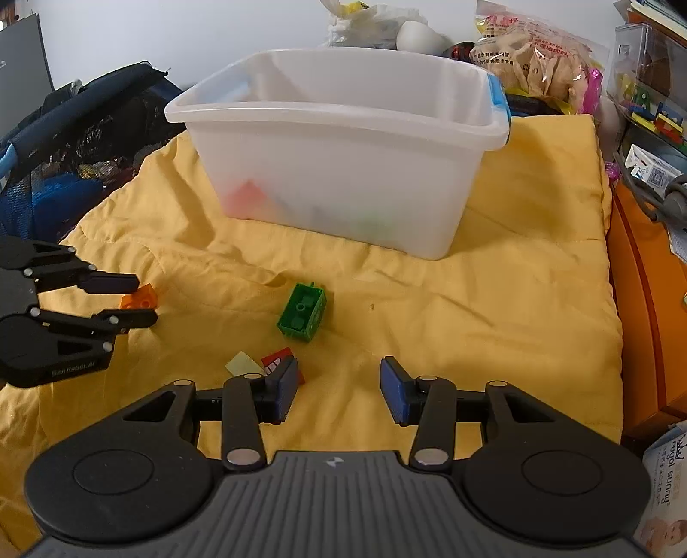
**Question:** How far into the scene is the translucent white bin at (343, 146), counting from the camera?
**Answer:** 20.2 centimeters

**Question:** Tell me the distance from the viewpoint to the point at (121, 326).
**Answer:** 18.6 centimeters

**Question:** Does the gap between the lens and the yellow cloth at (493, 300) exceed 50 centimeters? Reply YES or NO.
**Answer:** NO

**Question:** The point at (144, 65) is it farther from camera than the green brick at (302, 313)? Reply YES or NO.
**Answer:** YES

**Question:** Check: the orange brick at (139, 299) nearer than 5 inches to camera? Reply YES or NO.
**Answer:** NO

